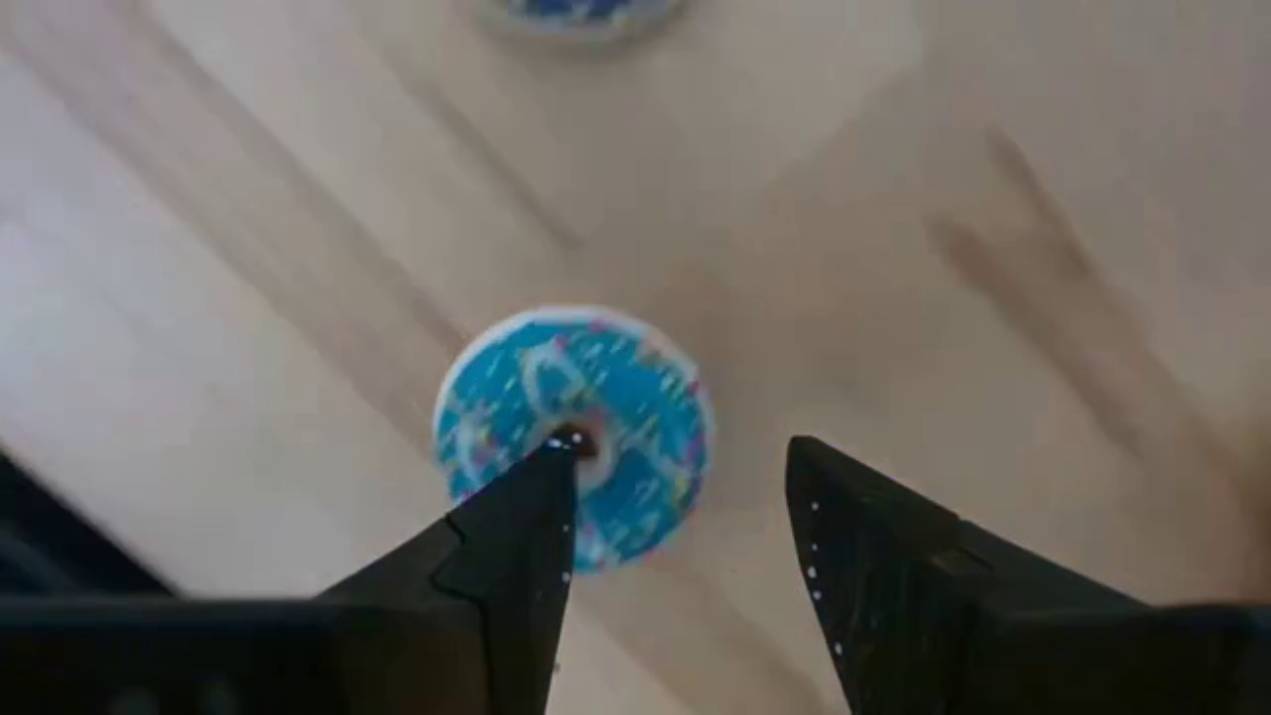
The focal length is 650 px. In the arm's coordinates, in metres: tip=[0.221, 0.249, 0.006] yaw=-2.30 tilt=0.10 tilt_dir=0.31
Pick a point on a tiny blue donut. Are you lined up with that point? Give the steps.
Tiny blue donut: at (640, 491)
Going straight down, the gripper lands at: (694, 466)
Offset right in the image ~ -0.009 m
Offset up in the image ~ -0.002 m
Image right, in the arm's axes = (cos(yaw), sin(yaw)) = (cos(-2.30), sin(-2.30)) = (-0.666, -0.746)
Image up, in the arm's axes = (-sin(yaw), cos(yaw)) = (0.746, -0.666)
Move = offset right * image right + offset up * image up = -0.009 * (-0.666, -0.746) + (-0.002) * (0.746, -0.666) = (0.005, 0.008) m
New position = tip + move = (0.221, 0.249) + (0.005, 0.008) = (0.226, 0.257) m
Length of the move = sqrt(0.005**2 + 0.008**2) = 0.009 m
Lined up (within 0.02 m)? 0.009 < 0.02, so yes
